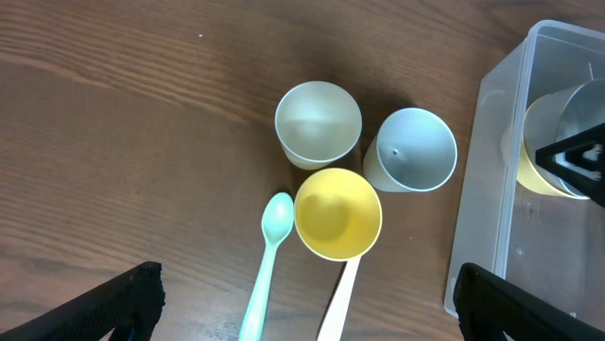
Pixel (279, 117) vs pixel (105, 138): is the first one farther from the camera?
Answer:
No
